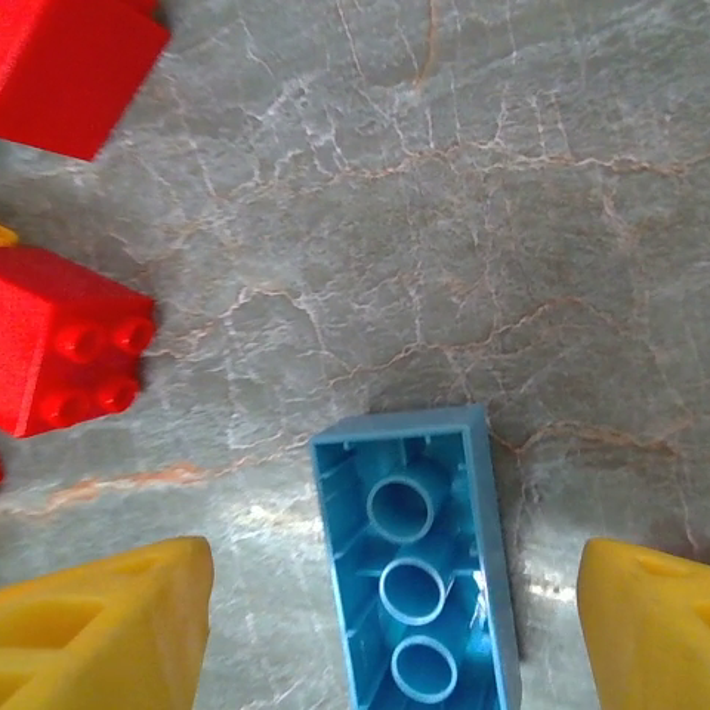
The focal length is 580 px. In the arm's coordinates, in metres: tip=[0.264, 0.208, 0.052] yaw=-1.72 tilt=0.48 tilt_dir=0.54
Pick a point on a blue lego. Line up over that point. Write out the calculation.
Blue lego: at (407, 494)
Where the gripper would land: (428, 524)
Error right in the picture ≈ -0.006 m
Error up in the picture ≈ 0.004 m
Picture right, in the arm's axes = (cos(yaw), sin(yaw)) = (cos(-1.72), sin(-1.72)) = (-0.149, -0.989)
Picture up, in the arm's axes = (-sin(yaw), cos(yaw)) = (0.989, -0.149)
Move = error right × picture right + error up × picture up = -0.006 × (-0.149, -0.989) + 0.004 × (0.989, -0.149) = (0.005, 0.005) m
New position = tip + move = (0.264, 0.208) + (0.005, 0.005) = (0.269, 0.213) m
Length of the move = √(0.005² + 0.005²) = 0.007 m
Lined up to begin with (within 0.02 m)? 0.007 < 0.02, so yes
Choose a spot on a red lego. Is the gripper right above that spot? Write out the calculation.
Red lego: at (31, 340)
Where the gripper would land: (428, 524)
Error right in the picture ≈ -0.081 m
Error up in the picture ≈ 0.034 m
Picture right, in the arm's axes = (cos(yaw), sin(yaw)) = (cos(-1.72), sin(-1.72)) = (-0.149, -0.989)
Picture up, in the arm's axes = (-sin(yaw), cos(yaw)) = (0.989, -0.149)
Move = error right × picture right + error up × picture up = -0.081 × (-0.149, -0.989) + 0.034 × (0.989, -0.149) = (0.046, 0.075) m
New position = tip + move = (0.264, 0.208) + (0.046, 0.075) = (0.310, 0.283) m
Length of the move = √(0.046² + 0.075²) = 0.088 m
Lined up (within 0.02 m)? 0.088 ≥ 0.02, so no
